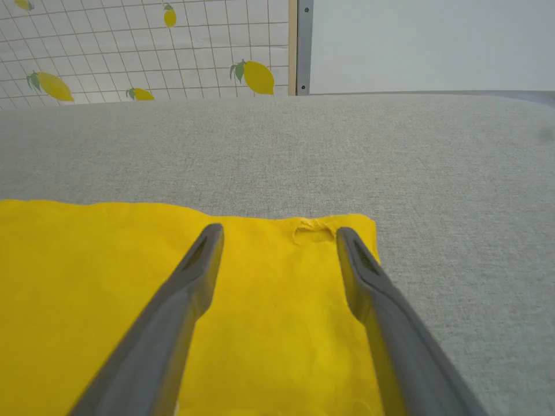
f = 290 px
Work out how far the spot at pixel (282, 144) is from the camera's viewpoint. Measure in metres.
0.232 m, roughly.

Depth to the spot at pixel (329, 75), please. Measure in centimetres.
The camera is 93.4 cm from the spot at pixel (329, 75).

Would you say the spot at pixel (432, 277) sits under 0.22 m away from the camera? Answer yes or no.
yes

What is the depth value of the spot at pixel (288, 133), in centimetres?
About 24.8 cm.

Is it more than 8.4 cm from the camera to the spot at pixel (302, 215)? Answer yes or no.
yes

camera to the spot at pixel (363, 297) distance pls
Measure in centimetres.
Roughly 8.1 cm.

